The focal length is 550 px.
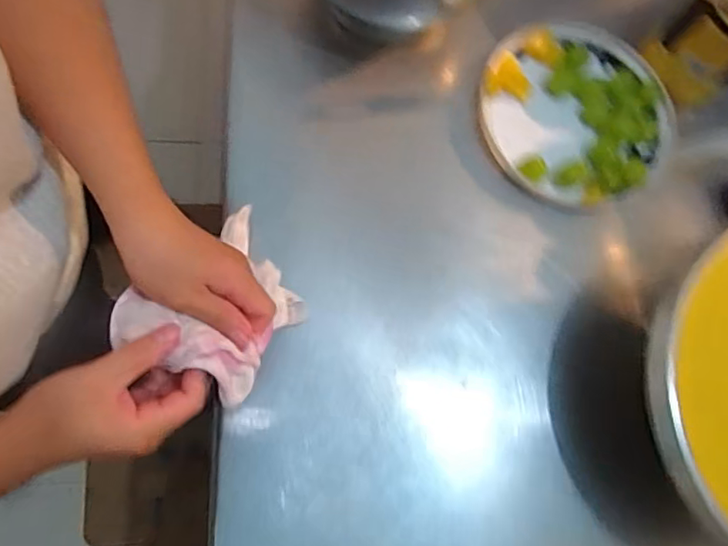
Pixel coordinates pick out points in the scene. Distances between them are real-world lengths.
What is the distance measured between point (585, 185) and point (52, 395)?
50.6 centimetres

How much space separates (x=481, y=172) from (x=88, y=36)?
1.249ft

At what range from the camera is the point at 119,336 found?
36.6cm

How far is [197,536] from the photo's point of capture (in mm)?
1216

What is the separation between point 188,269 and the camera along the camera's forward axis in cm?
35.6

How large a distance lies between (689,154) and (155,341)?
540 mm

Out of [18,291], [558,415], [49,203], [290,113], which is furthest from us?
[290,113]

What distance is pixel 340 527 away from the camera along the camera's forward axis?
47.8cm

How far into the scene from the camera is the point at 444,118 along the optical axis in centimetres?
57.1

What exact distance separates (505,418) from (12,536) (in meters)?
1.153

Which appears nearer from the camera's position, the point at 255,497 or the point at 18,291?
the point at 18,291

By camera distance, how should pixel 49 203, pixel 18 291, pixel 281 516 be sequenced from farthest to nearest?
pixel 281 516, pixel 49 203, pixel 18 291

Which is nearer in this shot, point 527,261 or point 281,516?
point 281,516

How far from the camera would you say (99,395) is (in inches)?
13.01

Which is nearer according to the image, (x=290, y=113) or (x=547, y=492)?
(x=547, y=492)

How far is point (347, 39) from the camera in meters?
0.592

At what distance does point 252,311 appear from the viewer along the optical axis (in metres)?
0.382

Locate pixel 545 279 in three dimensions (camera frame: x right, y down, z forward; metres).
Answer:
(0.183, 0.006, 0.556)

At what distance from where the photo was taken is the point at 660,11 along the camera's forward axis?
0.674 metres

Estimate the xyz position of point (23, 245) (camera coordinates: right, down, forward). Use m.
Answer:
(-0.216, -0.018, 0.349)

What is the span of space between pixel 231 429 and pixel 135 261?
0.207 meters

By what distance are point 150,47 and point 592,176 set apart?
1.197 meters

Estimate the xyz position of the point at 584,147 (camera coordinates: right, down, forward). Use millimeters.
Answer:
(233, -133, 583)
